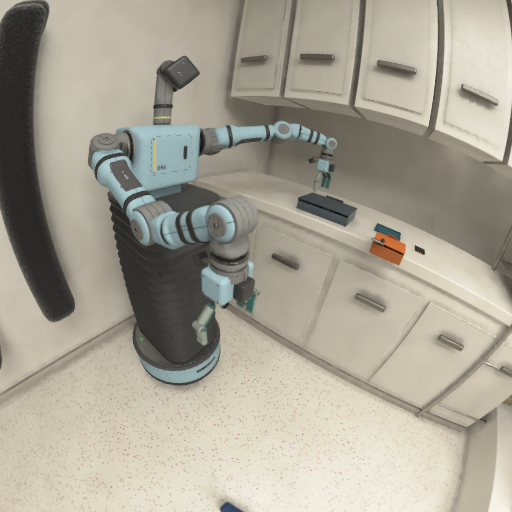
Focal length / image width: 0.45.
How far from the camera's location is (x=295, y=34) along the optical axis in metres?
0.788

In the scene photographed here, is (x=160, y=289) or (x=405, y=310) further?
(x=405, y=310)

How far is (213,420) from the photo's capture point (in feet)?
3.157

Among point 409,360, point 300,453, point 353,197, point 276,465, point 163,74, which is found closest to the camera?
point 163,74

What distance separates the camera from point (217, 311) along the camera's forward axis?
1657mm

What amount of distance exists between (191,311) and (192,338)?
0.171 metres

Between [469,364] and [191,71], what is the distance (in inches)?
67.15

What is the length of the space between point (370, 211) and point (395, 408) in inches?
50.26

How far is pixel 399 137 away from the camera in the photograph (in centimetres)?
126.0

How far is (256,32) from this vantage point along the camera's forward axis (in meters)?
0.878

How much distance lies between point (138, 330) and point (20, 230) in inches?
32.22

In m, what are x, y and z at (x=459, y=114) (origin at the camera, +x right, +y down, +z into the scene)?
(0.845, -0.587, 0.545)

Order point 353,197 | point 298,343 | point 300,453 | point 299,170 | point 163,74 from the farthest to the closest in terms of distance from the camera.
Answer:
point 299,170
point 353,197
point 298,343
point 300,453
point 163,74

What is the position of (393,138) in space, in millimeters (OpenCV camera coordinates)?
(992, -847, 1291)

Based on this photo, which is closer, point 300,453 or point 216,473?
point 216,473

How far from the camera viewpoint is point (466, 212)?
1131 mm

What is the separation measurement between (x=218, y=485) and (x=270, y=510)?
0.272m

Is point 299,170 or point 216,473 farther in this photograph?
point 299,170

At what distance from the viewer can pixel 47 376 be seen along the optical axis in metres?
0.867

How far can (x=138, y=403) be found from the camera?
951mm

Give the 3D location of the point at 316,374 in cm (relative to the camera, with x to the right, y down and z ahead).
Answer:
(38.1, 74.6, 127.4)

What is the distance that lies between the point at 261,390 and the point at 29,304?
1.371m

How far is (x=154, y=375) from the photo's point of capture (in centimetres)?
103.1
